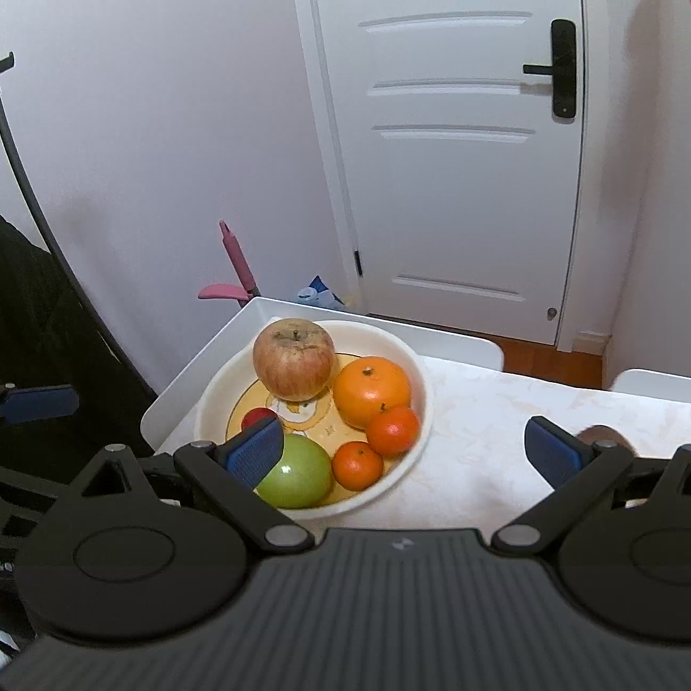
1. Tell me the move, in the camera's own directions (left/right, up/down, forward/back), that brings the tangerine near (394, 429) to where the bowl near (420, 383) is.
right 21 mm, up 24 mm, forward 56 mm
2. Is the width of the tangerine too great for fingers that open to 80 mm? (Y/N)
N
